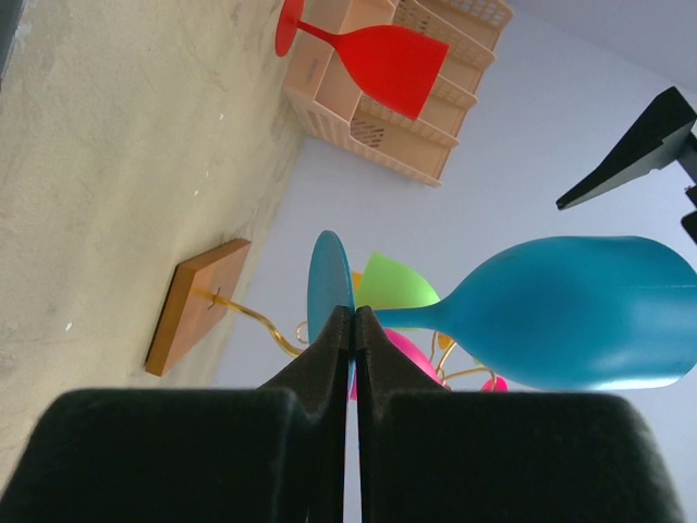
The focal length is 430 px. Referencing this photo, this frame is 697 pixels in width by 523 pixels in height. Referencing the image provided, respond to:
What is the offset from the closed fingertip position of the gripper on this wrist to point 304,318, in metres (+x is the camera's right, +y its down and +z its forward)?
(-0.106, 0.091, 0.745)

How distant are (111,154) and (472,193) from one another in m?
0.736

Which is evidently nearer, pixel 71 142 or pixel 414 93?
pixel 71 142

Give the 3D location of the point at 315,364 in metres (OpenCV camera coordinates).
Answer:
(-0.009, 0.021, 0.092)

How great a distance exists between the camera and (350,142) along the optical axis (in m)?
0.731

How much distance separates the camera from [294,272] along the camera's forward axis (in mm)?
882

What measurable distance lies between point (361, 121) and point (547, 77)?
0.381m

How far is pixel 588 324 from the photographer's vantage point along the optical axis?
0.177 m

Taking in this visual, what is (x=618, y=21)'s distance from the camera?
29.13 inches

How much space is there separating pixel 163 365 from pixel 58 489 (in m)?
0.447

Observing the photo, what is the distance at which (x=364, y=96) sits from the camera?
72.8 centimetres

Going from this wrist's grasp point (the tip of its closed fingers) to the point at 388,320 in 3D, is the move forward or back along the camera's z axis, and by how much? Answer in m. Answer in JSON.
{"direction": "forward", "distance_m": 0.034}

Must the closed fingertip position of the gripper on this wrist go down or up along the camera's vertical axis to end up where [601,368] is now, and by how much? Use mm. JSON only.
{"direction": "down", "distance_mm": 28}

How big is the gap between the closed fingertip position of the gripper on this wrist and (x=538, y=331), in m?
0.086

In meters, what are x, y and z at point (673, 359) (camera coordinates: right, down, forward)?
(0.140, 0.040, 0.186)

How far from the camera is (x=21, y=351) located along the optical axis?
0.231m

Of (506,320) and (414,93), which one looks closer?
(506,320)

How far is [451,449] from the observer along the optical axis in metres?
0.032

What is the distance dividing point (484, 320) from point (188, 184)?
0.284m

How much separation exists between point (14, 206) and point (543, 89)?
90.2 centimetres

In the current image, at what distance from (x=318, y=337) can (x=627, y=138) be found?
0.218m

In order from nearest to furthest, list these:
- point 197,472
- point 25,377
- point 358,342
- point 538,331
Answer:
point 197,472
point 358,342
point 538,331
point 25,377

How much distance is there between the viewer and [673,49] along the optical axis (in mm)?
751

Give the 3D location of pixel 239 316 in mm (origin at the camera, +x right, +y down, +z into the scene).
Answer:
(-243, 102, 889)

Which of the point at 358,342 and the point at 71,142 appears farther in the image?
the point at 71,142

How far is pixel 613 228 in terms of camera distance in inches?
34.64

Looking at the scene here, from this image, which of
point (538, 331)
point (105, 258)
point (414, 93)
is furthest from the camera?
point (414, 93)
